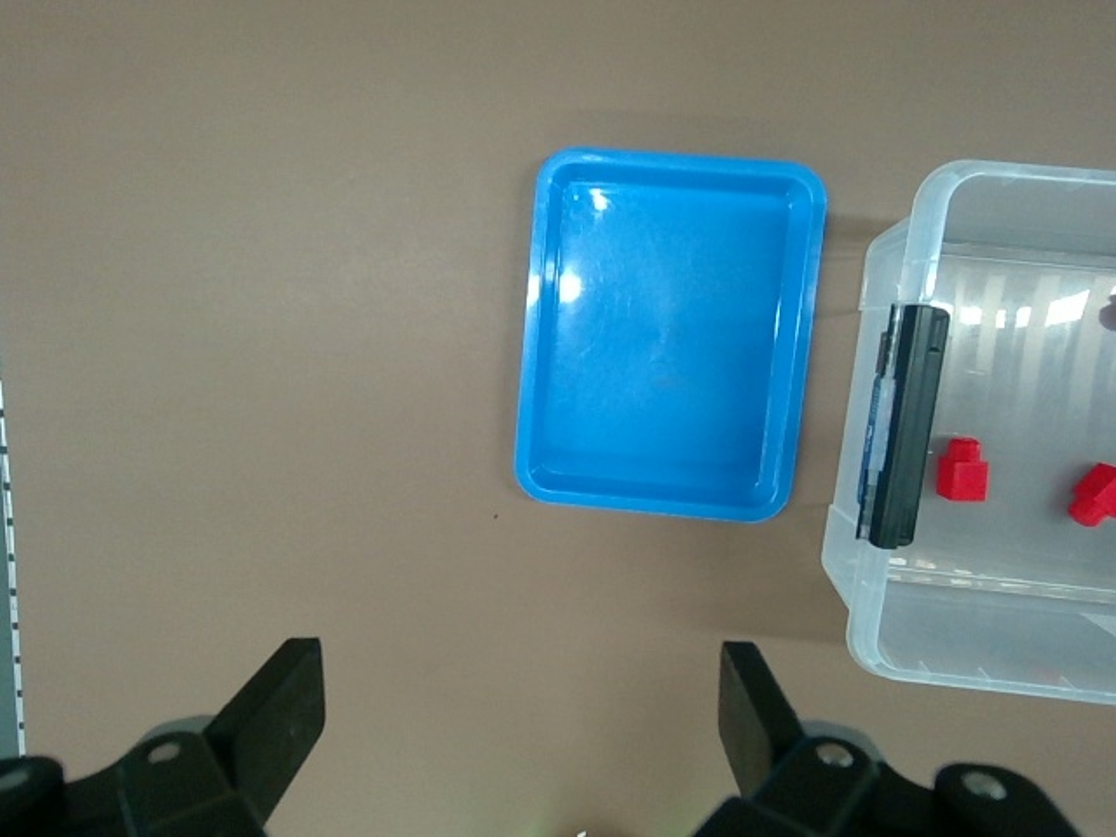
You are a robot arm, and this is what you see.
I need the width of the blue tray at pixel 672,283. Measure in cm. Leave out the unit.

26.5

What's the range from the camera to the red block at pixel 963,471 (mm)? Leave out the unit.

617

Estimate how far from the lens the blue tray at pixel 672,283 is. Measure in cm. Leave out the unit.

65.1

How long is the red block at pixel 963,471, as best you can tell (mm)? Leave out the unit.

58

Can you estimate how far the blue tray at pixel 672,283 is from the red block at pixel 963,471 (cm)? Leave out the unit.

32.0

